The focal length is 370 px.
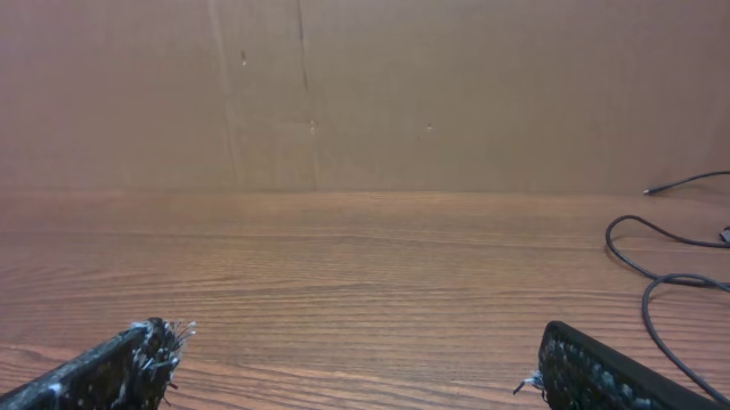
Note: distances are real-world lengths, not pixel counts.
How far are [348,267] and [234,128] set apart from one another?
346 millimetres

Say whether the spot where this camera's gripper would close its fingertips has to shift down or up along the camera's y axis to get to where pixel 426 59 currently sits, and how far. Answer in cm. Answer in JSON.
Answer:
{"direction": "up", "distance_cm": 24.7}

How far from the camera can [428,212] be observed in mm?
560

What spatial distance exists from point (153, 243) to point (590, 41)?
67.0 centimetres

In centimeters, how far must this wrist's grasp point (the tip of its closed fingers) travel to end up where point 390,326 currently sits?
27.2

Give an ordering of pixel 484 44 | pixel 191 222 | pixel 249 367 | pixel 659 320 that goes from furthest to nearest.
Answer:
1. pixel 191 222
2. pixel 484 44
3. pixel 659 320
4. pixel 249 367

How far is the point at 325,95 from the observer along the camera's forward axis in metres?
0.589

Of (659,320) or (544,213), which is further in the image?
(544,213)

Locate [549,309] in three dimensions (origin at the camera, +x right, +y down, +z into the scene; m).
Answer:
(0.185, 0.105, 0.362)

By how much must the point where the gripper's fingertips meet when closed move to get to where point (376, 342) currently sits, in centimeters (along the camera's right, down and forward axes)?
(1.4, 9.2, 24.1)

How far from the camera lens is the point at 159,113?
64.1 centimetres

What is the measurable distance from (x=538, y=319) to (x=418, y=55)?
391mm

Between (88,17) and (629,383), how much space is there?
78.7cm

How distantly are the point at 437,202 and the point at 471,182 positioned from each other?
0.240 feet

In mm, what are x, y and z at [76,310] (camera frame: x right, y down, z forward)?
(-307, 116, 395)

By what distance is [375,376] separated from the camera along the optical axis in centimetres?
30.2

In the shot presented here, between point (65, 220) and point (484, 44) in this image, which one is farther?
point (65, 220)

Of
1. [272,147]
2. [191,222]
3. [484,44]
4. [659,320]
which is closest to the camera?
[659,320]

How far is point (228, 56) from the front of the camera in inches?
22.96

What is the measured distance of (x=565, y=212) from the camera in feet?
1.766

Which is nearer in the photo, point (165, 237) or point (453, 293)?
point (453, 293)

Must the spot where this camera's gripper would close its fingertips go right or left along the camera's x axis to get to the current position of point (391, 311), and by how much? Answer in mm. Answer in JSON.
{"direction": "right", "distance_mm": 30}

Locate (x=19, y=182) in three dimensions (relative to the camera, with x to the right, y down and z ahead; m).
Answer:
(-0.699, -0.041, 0.750)

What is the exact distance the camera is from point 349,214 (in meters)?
0.570

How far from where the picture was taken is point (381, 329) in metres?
0.350

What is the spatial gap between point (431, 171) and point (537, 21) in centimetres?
26.0

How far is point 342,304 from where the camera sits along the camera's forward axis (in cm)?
38.4
